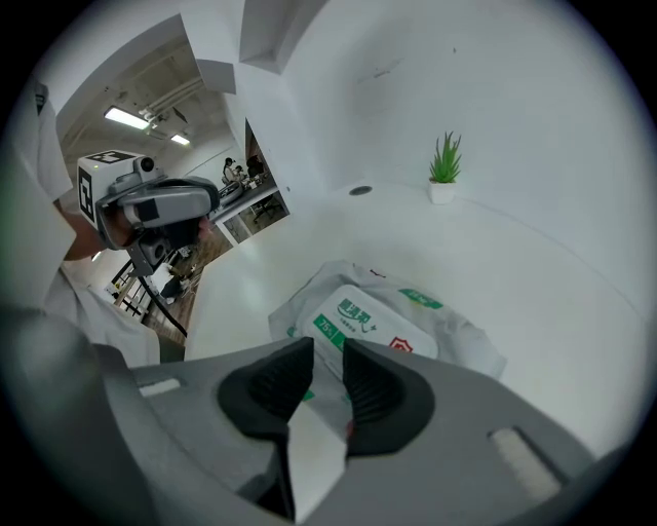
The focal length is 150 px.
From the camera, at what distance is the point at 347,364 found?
0.10 meters

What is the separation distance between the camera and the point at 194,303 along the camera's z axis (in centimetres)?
28.6

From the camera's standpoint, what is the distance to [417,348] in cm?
8.9

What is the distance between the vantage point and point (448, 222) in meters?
0.23

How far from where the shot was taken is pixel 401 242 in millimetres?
231

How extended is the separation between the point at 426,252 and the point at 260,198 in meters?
1.36

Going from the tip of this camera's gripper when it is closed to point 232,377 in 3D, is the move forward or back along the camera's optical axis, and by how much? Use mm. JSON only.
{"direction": "back", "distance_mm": 64}

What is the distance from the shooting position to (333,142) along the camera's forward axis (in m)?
0.53

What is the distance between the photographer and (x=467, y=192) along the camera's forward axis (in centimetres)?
23.7

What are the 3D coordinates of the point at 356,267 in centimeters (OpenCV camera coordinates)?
(3.0, 0.6, 16.4)

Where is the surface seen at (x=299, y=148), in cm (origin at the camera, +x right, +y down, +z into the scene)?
(-15.8, -60.3, 70.6)

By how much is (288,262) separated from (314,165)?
741 mm

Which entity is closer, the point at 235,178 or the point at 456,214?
the point at 456,214

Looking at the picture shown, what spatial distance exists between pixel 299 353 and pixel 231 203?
1.59 m

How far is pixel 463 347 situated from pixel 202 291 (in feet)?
1.51

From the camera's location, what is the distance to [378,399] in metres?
0.06

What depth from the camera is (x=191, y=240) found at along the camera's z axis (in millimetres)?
152

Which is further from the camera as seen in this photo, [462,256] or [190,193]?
[462,256]

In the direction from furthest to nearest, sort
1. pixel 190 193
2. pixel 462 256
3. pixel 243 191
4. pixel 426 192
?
pixel 243 191
pixel 426 192
pixel 462 256
pixel 190 193

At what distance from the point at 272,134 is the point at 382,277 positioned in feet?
2.84

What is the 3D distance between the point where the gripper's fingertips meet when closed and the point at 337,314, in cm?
2.2

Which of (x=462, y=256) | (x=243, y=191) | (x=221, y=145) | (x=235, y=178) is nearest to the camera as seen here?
(x=462, y=256)

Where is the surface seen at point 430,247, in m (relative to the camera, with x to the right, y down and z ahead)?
(0.150, -0.023, 0.205)

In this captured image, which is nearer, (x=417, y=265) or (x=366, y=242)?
(x=417, y=265)

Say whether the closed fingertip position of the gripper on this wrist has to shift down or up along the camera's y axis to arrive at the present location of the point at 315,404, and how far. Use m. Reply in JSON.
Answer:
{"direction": "down", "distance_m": 0.049}

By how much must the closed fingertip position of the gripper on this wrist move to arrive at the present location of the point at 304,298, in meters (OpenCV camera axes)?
(-0.018, -0.016, 0.047)

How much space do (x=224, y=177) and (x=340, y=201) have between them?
382.1 centimetres
